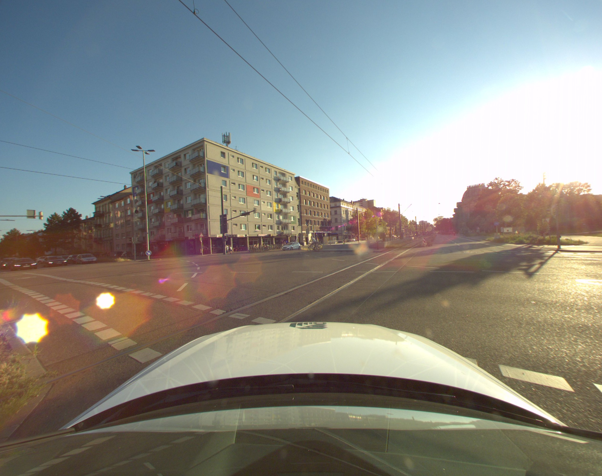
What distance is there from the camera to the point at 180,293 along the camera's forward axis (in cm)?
686

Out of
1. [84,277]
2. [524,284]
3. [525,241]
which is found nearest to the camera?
[524,284]

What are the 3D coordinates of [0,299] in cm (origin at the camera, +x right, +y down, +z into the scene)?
(-969, 198, 717)

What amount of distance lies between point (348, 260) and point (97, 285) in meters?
12.5

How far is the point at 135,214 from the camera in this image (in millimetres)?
55902

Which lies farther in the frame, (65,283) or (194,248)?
(194,248)

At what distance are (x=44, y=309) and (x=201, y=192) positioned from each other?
40081 millimetres

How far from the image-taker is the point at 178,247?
155 ft

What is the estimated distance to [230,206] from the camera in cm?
4524

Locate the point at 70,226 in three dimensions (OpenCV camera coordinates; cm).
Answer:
(-7065, -305, 6769)

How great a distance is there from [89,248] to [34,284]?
84878mm

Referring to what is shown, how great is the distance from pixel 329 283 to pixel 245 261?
10656mm

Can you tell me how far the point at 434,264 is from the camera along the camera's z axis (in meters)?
10.6

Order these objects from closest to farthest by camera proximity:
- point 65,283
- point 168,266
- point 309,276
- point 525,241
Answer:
point 309,276 → point 65,283 → point 168,266 → point 525,241

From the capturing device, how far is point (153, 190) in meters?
50.6

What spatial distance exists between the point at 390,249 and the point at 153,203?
51.8m

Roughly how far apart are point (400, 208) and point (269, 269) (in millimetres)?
35818

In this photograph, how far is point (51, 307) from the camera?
5.91 m

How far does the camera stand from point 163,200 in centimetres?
4874

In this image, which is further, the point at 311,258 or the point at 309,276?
the point at 311,258

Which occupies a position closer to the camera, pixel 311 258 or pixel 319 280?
pixel 319 280

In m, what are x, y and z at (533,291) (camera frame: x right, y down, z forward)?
(5.44, 1.28, 5.37)

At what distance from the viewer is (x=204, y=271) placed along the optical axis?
12.3 m
